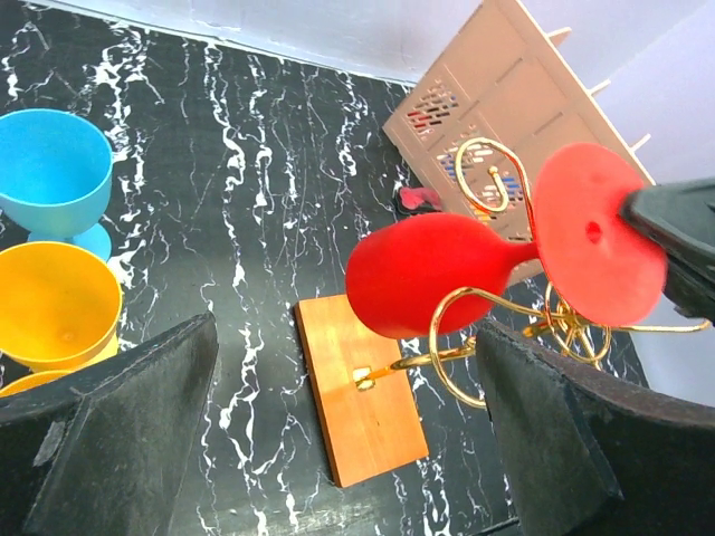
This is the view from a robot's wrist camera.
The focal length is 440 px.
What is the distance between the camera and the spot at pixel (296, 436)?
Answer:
Somewhere near 479mm.
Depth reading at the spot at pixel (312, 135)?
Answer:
The camera is 640mm from the spot at pixel (312, 135).
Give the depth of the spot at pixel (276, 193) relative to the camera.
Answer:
578mm.
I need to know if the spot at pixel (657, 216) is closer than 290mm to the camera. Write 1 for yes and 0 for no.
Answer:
1
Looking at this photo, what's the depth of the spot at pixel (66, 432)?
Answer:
71mm.
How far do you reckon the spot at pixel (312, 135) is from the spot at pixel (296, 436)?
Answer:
They're about 412mm apart.
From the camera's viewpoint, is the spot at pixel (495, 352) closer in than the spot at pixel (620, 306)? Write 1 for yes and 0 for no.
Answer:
1
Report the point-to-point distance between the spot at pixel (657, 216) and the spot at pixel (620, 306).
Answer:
Approximately 43mm.
